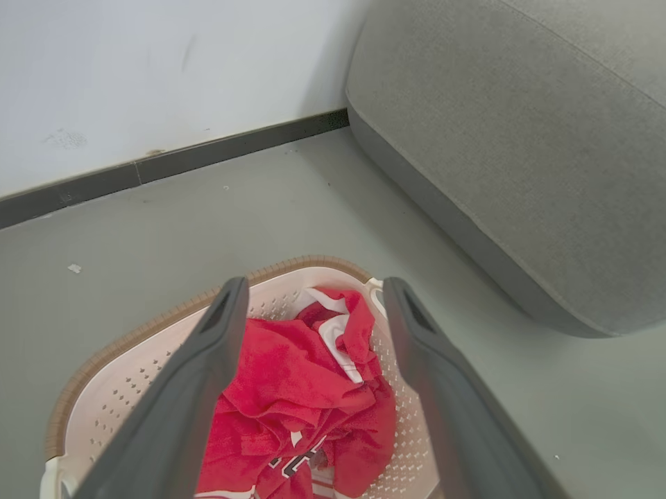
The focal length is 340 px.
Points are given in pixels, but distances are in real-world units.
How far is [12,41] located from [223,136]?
29.1 centimetres

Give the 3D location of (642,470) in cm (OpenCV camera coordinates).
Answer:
(41.4, 29.6, 44.7)

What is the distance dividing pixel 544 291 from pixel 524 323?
0.124 metres

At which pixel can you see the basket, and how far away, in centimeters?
[114, 388], 26.6 centimeters

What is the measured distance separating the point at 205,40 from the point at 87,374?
405 mm

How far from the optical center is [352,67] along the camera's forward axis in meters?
0.557

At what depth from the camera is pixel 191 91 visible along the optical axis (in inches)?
18.21

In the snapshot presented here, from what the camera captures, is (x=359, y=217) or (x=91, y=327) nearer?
(x=91, y=327)

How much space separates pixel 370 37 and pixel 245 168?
0.292 meters

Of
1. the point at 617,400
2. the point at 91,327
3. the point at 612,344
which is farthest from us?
the point at 612,344

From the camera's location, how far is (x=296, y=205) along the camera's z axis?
1.889ft

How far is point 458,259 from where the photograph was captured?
0.589 m

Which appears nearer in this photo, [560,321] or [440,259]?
[560,321]

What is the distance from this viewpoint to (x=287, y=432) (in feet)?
0.945

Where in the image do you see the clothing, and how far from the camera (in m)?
[294,396], 0.282 m

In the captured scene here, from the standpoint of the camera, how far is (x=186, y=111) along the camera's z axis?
0.484 meters

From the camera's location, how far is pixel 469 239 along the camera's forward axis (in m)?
0.521

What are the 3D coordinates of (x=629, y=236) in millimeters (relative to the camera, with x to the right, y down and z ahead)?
(299, -13, 342)

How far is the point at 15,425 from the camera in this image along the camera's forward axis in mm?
325
